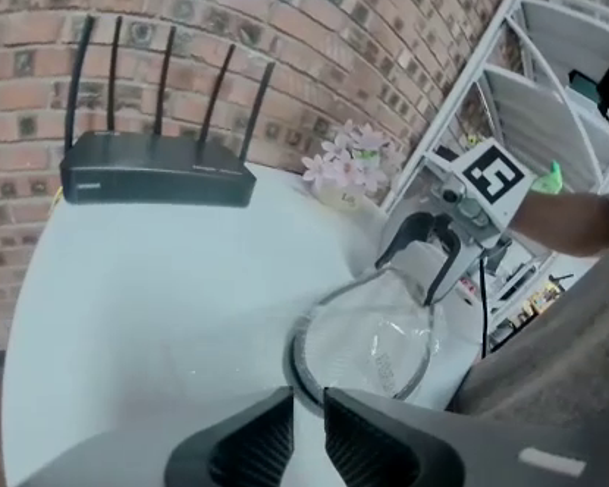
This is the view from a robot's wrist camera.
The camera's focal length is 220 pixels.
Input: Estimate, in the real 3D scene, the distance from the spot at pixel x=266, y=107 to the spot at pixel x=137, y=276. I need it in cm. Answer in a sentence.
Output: From the spot at pixel x=266, y=107 to the spot at pixel x=137, y=276 it is 47.4 centimetres.
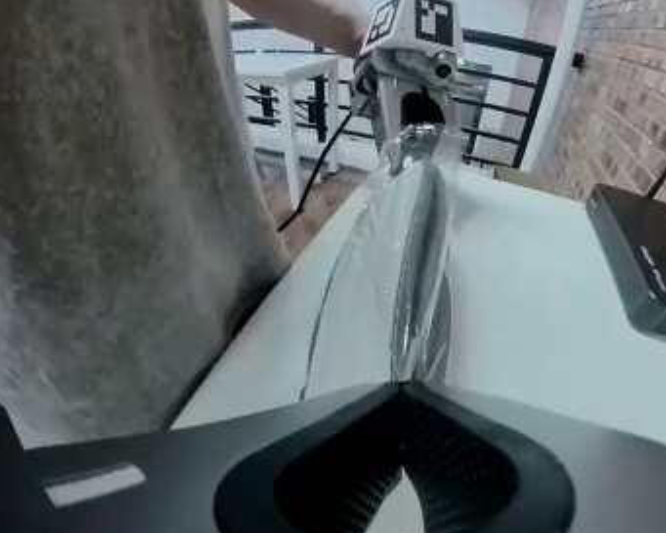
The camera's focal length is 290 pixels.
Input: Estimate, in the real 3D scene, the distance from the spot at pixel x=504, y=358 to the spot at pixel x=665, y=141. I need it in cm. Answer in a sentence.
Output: From the spot at pixel x=504, y=358 to the spot at pixel x=665, y=141 it is 74.7 centimetres.
